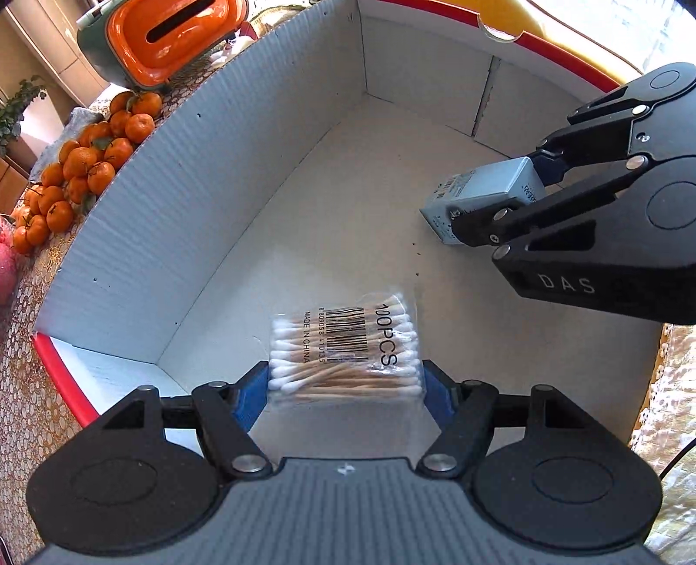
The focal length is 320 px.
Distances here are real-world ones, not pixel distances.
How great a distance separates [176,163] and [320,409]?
152 mm

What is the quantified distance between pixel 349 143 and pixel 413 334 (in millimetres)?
160

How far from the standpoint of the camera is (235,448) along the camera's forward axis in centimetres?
6.5

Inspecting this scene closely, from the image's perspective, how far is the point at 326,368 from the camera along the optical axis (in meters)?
0.134

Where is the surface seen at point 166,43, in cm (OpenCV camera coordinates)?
(-20.0, -27.8, 24.5)

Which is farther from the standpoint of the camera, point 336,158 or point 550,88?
point 336,158

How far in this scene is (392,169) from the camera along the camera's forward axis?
0.219m

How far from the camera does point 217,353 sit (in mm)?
192

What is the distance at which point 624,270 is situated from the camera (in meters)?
0.051

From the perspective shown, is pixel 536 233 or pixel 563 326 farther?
pixel 563 326

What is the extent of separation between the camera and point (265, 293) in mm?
201

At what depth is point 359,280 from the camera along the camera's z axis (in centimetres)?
19.7

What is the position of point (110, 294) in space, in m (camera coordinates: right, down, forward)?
(-0.119, 0.002, 0.134)

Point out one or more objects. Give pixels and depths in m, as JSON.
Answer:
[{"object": "light-blue box", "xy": [482, 191], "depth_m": 0.139}, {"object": "white cardboard box", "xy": [182, 204], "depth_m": 0.153}]

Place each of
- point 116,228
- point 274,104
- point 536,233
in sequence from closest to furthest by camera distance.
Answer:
point 536,233
point 116,228
point 274,104

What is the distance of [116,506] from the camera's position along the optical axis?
1.52 inches

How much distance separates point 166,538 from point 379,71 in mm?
283

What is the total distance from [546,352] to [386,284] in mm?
111
